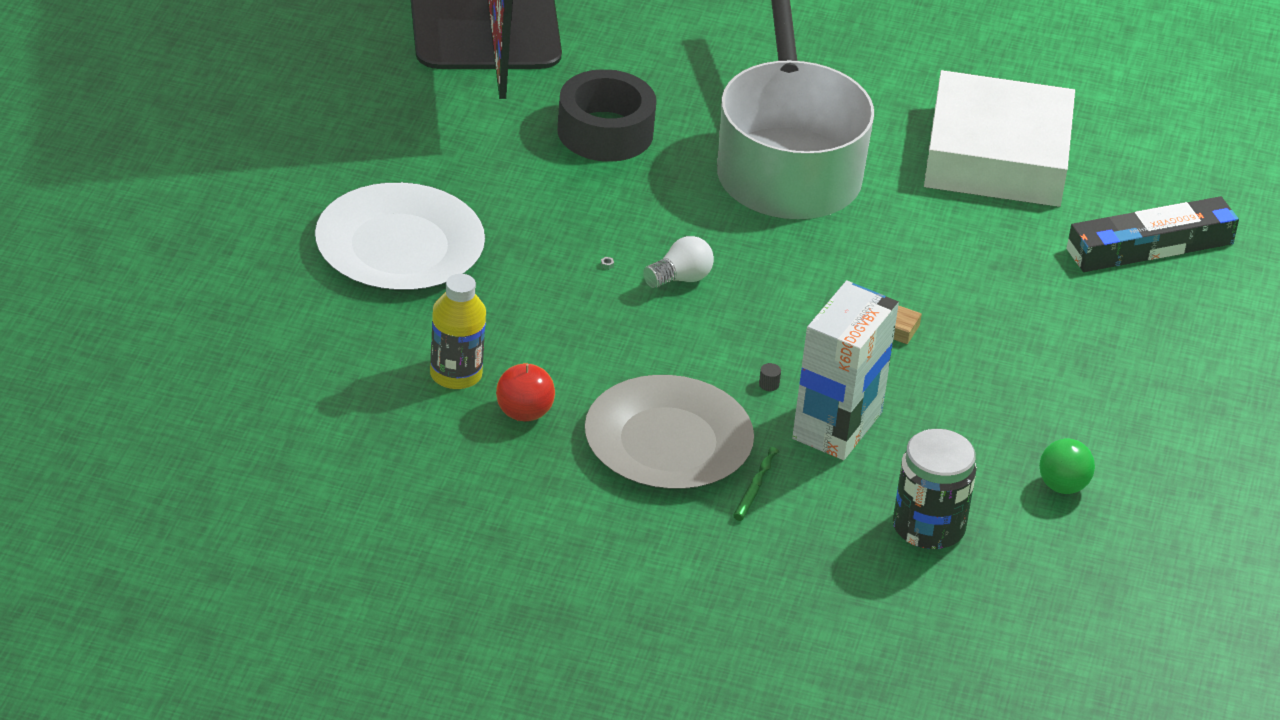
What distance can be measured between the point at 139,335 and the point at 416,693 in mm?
592

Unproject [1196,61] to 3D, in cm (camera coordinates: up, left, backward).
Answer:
(35.4, -66.0, -451.4)

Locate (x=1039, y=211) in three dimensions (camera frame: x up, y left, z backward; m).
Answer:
(0.167, -0.449, -4.273)

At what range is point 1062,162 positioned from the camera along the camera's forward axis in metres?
4.254

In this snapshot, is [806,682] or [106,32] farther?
[106,32]

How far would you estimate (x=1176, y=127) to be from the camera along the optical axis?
4.411m

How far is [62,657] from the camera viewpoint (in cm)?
363.9

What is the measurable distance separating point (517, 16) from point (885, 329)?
0.794 m

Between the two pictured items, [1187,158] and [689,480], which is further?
[1187,158]

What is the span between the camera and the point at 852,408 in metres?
3.888

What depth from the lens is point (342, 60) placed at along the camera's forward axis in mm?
4394

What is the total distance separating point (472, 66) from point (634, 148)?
0.239 metres

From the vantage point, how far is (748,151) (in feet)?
13.754

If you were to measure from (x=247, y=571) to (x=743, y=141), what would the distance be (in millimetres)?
806

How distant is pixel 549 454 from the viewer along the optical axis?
390.7cm

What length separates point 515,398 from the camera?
3.907 m

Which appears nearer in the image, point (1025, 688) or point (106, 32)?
point (1025, 688)
